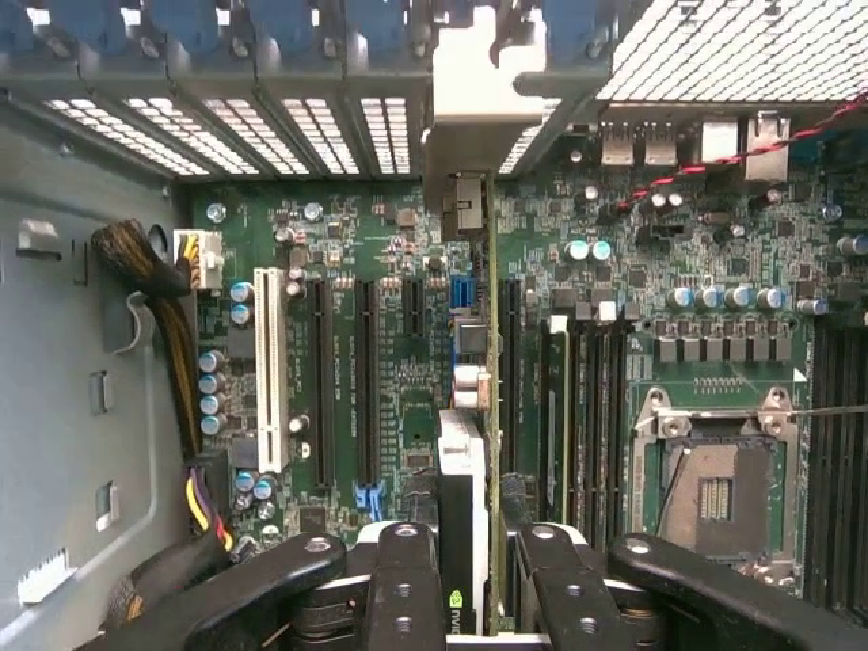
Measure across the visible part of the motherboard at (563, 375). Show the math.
True size ≈ 27.0 cm
Edge pixels: (203, 373), (812, 377)
Size in the image = sqrt((812 - 203)^2 + (377 - 373)^2) = 609 px
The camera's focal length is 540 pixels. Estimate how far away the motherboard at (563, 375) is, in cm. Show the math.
Depth = focal length * true size / size in the image = 540 * 27.0 / 609 = 23.9 cm
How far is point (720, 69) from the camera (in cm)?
16.7
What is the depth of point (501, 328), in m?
0.232
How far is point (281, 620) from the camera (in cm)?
9.1
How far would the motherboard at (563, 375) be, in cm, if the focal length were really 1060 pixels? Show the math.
Depth = focal length * true size / size in the image = 1060 * 27.0 / 609 = 47.0 cm
